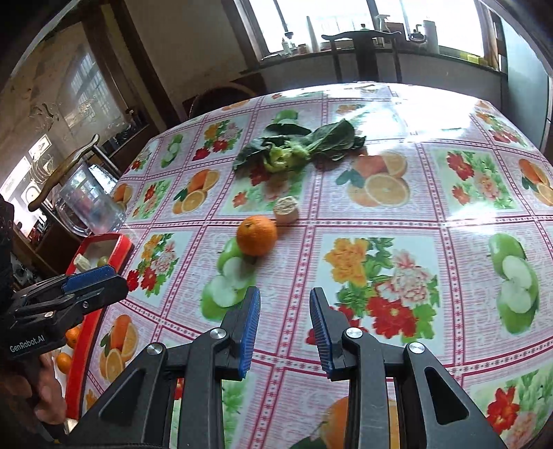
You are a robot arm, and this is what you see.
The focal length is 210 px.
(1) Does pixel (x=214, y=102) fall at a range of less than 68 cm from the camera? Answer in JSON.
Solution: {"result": false}
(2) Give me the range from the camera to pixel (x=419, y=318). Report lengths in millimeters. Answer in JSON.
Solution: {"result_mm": 110}
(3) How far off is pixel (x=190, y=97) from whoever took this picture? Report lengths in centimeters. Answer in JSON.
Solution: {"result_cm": 149.9}
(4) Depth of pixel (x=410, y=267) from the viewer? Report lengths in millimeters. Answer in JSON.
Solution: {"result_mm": 137}
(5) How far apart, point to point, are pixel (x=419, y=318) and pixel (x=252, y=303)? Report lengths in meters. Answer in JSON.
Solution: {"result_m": 0.111}
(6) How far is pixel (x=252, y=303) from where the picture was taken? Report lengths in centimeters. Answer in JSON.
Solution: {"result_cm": 10.1}
